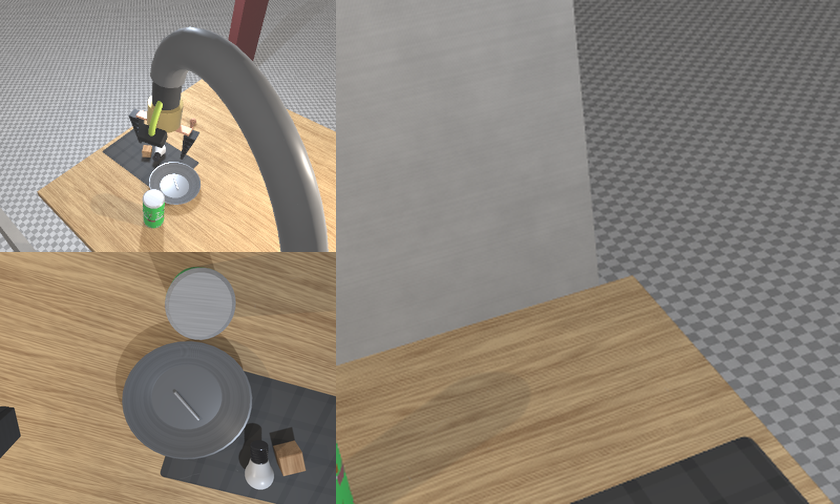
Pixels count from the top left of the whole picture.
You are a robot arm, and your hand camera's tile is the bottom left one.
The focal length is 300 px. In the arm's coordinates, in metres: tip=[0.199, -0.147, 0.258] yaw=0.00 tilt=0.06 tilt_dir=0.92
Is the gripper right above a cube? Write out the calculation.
Cube: pixel (289, 458)
Going straight down, the gripper lands at: (184, 318)
Error right in the picture ≈ 0.156 m
Error up in the picture ≈ -0.215 m
Picture right, in the arm's axes = (cos(yaw), sin(yaw)) = (cos(0.00), sin(0.00)) = (1.000, 0.000)
Picture up, in the arm's axes = (-sin(yaw), cos(yaw)) = (0.000, 1.000)
Move = error right × picture right + error up × picture up = 0.156 × (1.000, 0.000) + (-0.215) × (0.000, 1.000) = (0.156, -0.215) m
Goal = tip + move = (0.199, -0.147) + (0.156, -0.215) = (0.355, -0.362) m
Length of the move = √(0.156² + (-0.215)²) = 0.266 m
Lined up (within 0.02 m)? 0.266 ≥ 0.02, so no
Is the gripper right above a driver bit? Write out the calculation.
Driver bit: pixel (186, 406)
Going straight down, the gripper lands at: (184, 318)
Error right in the picture ≈ 0.007 m
Error up in the picture ≈ -0.145 m
Picture right, in the arm's axes = (cos(yaw), sin(yaw)) = (cos(0.00), sin(0.00)) = (1.000, 0.000)
Picture up, in the arm's axes = (-sin(yaw), cos(yaw)) = (0.000, 1.000)
Move = error right × picture right + error up × picture up = 0.007 × (1.000, 0.000) + (-0.145) × (0.000, 1.000) = (0.007, -0.145) m
Goal = tip + move = (0.199, -0.147) + (0.007, -0.145) = (0.206, -0.292) m
Length of the move = √(0.007² + (-0.145)²) = 0.145 m
Lined up (within 0.02 m)? 0.145 ≥ 0.02, so no
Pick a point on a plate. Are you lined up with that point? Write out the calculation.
Plate: pixel (199, 388)
Going straight down, the gripper lands at: (184, 318)
Error right in the picture ≈ 0.024 m
Error up in the picture ≈ -0.119 m
Picture right, in the arm's axes = (cos(yaw), sin(yaw)) = (cos(0.00), sin(0.00)) = (1.000, 0.000)
Picture up, in the arm's axes = (-sin(yaw), cos(yaw)) = (0.000, 1.000)
Move = error right × picture right + error up × picture up = 0.024 × (1.000, 0.000) + (-0.119) × (0.000, 1.000) = (0.024, -0.119) m
Goal = tip + move = (0.199, -0.147) + (0.024, -0.119) = (0.223, -0.266) m
Length of the move = √(0.024² + (-0.119)²) = 0.121 m
Lined up (within 0.02 m)? 0.121 ≥ 0.02, so no
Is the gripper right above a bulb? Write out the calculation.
Bulb: pixel (259, 466)
Going straight down, the gripper lands at: (184, 318)
Error right in the picture ≈ 0.114 m
Error up in the picture ≈ -0.229 m
Picture right, in the arm's axes = (cos(yaw), sin(yaw)) = (cos(0.00), sin(0.00)) = (1.000, 0.000)
Picture up, in the arm's axes = (-sin(yaw), cos(yaw)) = (0.000, 1.000)
Move = error right × picture right + error up × picture up = 0.114 × (1.000, 0.000) + (-0.229) × (0.000, 1.000) = (0.114, -0.229) m
Goal = tip + move = (0.199, -0.147) + (0.114, -0.229) = (0.313, -0.376) m
Length of the move = √(0.114² + (-0.229)²) = 0.256 m
Lined up (within 0.02 m)? 0.256 ≥ 0.02, so no
